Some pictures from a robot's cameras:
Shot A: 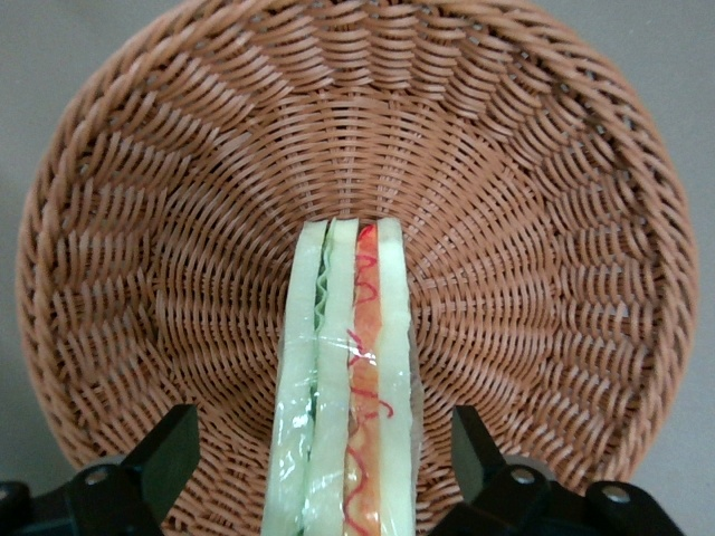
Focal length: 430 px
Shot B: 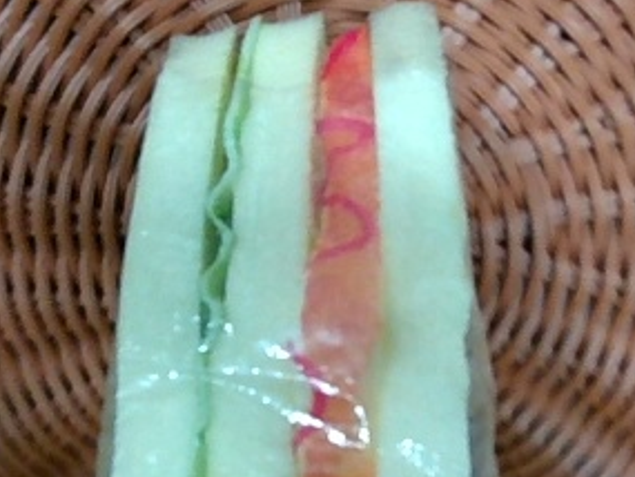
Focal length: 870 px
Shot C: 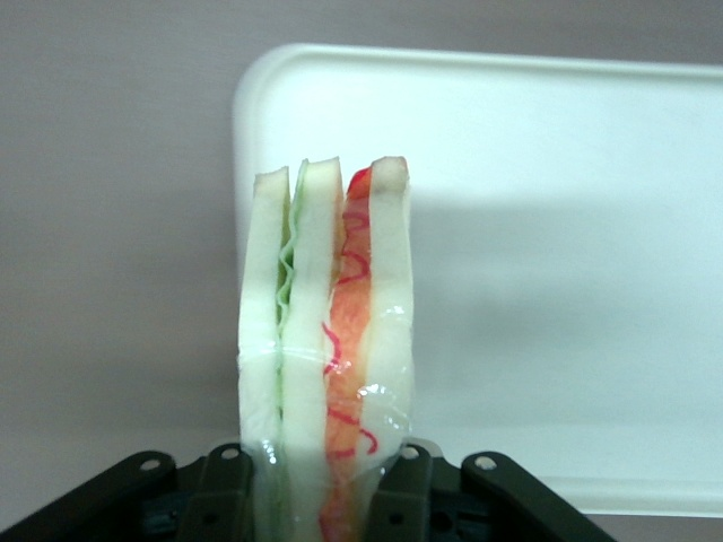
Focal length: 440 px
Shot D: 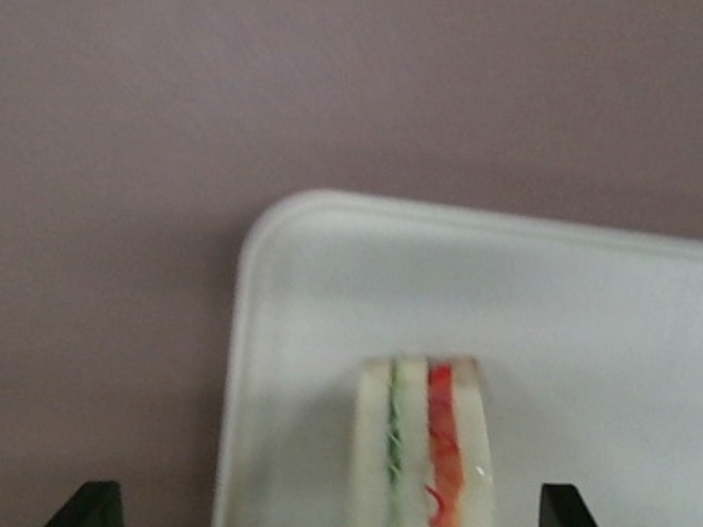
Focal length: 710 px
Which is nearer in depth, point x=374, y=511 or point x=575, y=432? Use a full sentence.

When point x=374, y=511 and point x=575, y=432 are compared by distance to the camera, the closer is point x=374, y=511.

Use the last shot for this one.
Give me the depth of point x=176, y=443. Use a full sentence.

The distance from the camera to point x=176, y=443 is 305 mm.

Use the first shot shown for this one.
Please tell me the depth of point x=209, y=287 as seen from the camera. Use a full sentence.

The camera sees point x=209, y=287 at a depth of 227 mm.

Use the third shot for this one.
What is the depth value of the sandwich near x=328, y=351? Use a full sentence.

The scene depth at the sandwich near x=328, y=351 is 113 mm.

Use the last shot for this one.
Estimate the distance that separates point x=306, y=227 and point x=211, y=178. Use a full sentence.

The direct distance between point x=306, y=227 and point x=211, y=178 works out to 43 mm.

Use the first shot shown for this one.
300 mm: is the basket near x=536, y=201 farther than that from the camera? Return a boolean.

false

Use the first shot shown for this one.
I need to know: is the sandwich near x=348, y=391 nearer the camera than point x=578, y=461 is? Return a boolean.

true

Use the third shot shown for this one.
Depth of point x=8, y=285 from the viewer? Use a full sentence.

The distance from the camera to point x=8, y=285 is 250 mm.

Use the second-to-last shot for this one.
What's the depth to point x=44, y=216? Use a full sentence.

Point x=44, y=216 lies at roughly 239 mm from the camera.

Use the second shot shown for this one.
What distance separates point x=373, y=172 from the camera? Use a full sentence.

Point x=373, y=172 is at a depth of 132 mm.

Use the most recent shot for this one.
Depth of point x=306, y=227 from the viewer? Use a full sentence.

Seen from the camera, point x=306, y=227 lies at a depth of 286 mm.

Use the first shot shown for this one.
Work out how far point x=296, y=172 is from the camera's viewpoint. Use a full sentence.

Point x=296, y=172 sits 213 mm from the camera.

